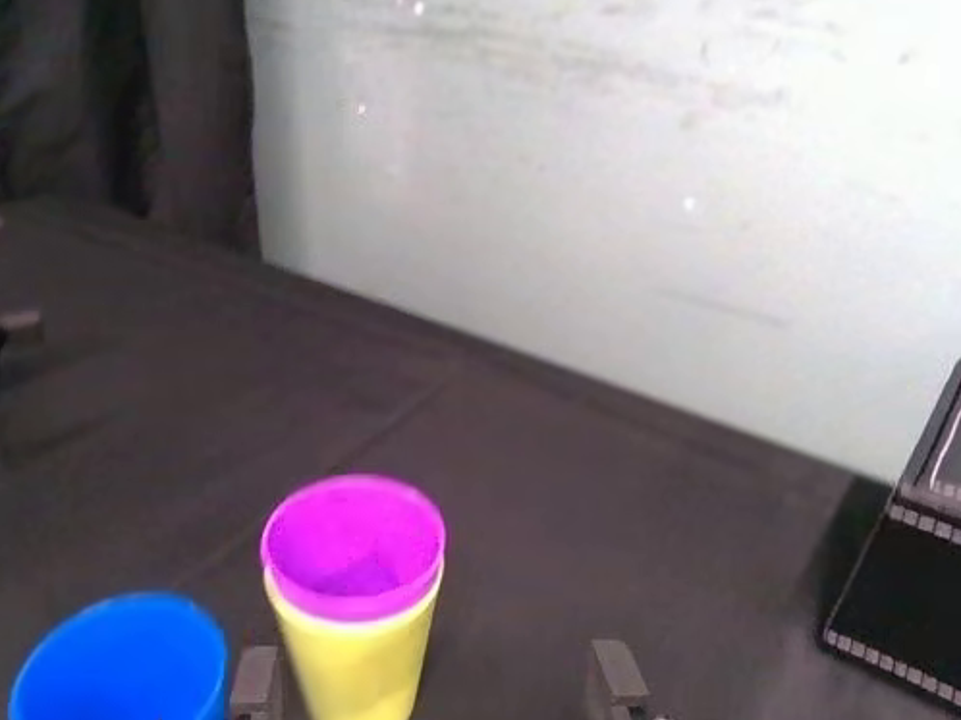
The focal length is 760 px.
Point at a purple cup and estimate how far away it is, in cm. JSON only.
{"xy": [354, 547], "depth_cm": 30.1}
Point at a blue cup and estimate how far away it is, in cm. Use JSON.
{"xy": [122, 692], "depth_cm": 27.4}
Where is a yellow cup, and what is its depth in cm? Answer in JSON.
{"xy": [350, 674], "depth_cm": 26.3}
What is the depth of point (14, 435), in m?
0.477
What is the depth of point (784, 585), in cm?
36.9
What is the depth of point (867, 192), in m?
0.593
